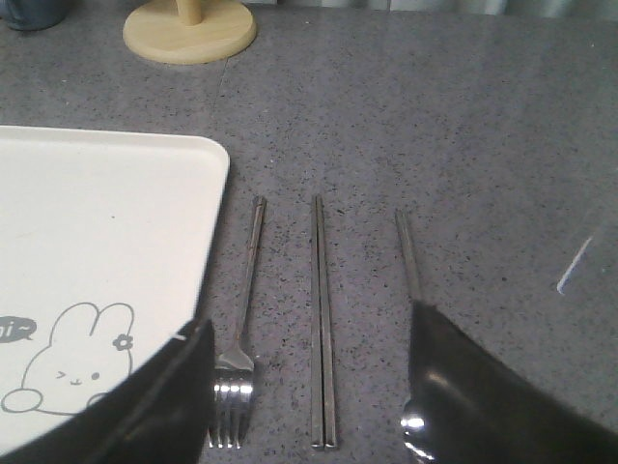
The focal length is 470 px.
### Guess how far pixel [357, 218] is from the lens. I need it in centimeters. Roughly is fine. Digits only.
37

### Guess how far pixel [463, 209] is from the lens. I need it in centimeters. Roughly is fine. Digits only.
38

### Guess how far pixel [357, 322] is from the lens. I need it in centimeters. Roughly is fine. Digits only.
31

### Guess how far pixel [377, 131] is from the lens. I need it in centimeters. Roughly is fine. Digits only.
44

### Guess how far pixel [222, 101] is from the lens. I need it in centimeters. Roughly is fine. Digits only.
47

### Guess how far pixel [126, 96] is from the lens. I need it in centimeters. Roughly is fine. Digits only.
47

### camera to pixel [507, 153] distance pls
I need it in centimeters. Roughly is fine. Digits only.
42

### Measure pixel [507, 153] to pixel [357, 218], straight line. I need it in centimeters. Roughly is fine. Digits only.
16

